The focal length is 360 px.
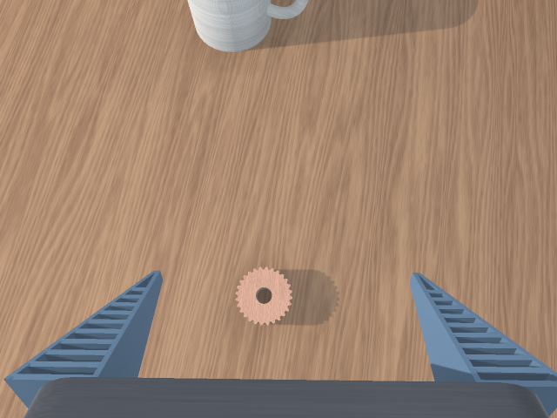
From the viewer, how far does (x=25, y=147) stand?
320 mm

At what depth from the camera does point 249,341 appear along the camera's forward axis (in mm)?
277

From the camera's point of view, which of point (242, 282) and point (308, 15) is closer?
point (242, 282)

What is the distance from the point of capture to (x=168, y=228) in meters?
0.301

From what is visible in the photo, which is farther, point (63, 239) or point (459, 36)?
point (459, 36)

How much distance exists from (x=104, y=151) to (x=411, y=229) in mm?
272

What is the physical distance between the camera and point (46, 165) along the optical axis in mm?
315

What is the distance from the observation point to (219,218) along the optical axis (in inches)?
11.93

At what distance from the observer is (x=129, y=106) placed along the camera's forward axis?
0.330 meters

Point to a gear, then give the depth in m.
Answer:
[251,290], 0.268 m

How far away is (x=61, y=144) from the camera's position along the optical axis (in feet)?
1.052

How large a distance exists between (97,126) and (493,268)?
35.9 cm

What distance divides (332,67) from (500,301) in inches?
9.74

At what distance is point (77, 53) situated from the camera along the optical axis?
1.133 feet

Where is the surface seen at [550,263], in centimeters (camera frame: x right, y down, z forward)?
(22.0, 4.4, 29.3)

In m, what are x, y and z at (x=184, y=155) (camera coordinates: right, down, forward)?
(-0.082, -0.047, 0.318)

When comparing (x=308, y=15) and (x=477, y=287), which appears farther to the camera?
(x=308, y=15)

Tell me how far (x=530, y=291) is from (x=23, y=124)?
0.454 meters
